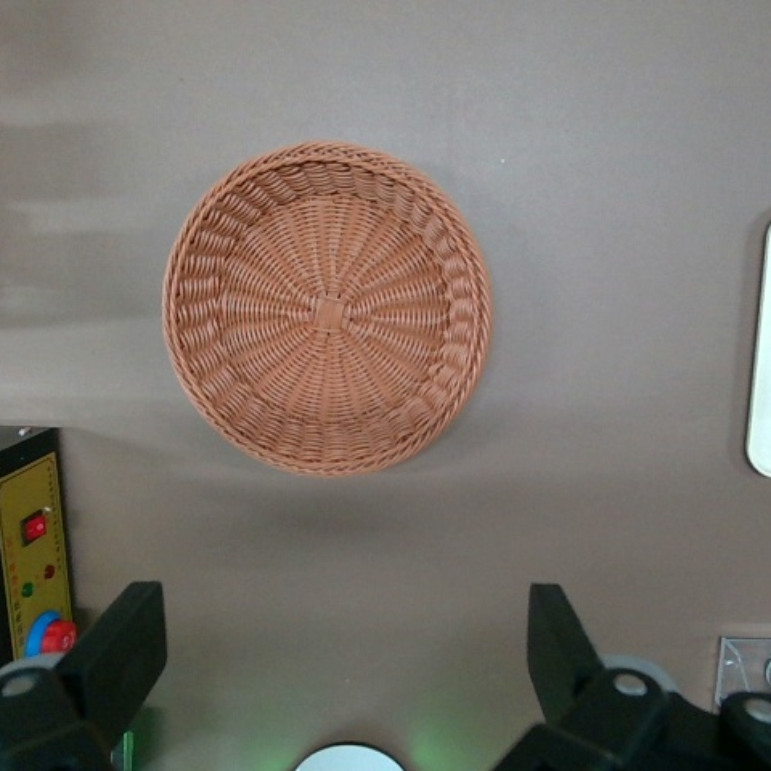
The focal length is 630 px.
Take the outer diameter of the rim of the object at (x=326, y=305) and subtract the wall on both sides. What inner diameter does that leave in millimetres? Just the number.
273
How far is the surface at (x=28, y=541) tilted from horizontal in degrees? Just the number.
89
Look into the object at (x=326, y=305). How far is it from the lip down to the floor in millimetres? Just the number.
42
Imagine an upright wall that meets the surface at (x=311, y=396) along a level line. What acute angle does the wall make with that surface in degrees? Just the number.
87
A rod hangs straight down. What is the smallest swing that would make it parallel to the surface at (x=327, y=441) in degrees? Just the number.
42
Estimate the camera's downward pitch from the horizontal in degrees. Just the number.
79
